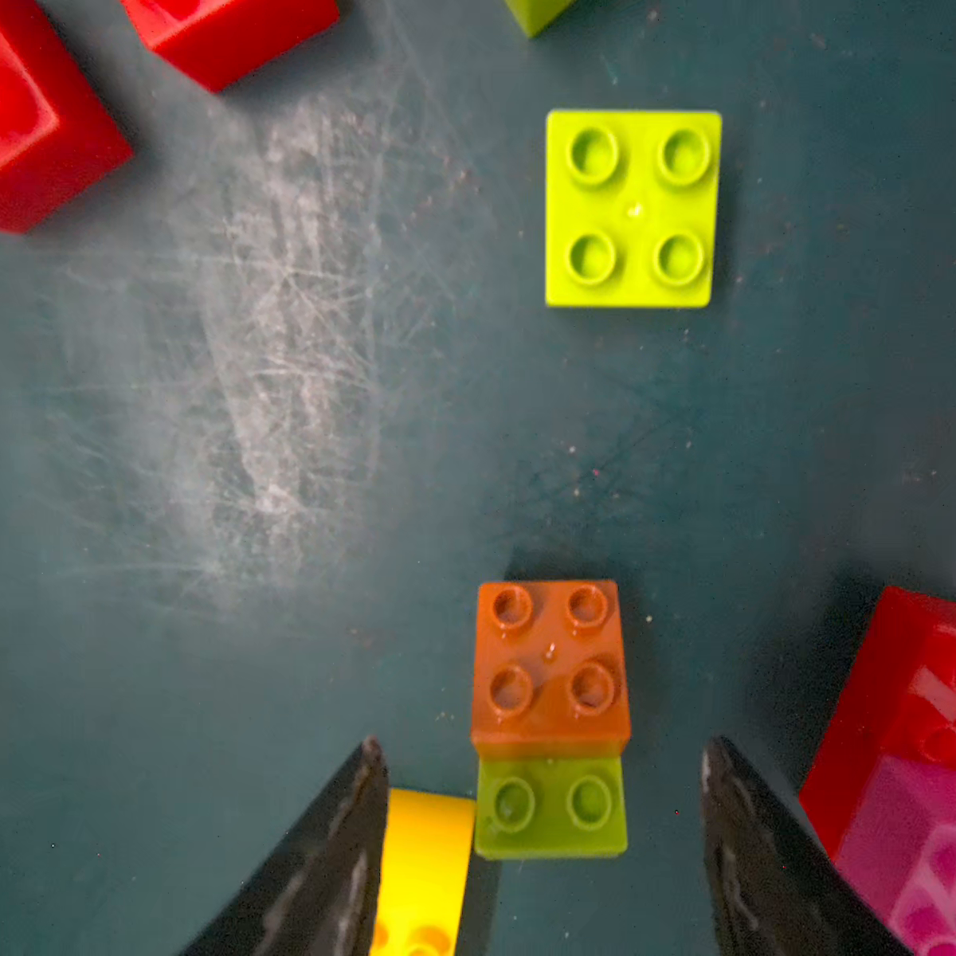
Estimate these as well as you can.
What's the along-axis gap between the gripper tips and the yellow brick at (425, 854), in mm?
~23 millimetres.
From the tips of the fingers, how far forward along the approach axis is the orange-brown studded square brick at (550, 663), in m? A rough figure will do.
~0.02 metres.
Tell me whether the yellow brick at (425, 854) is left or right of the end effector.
Left.
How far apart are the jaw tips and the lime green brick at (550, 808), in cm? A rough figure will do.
~2 centimetres.
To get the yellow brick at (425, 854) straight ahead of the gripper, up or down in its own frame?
Down.
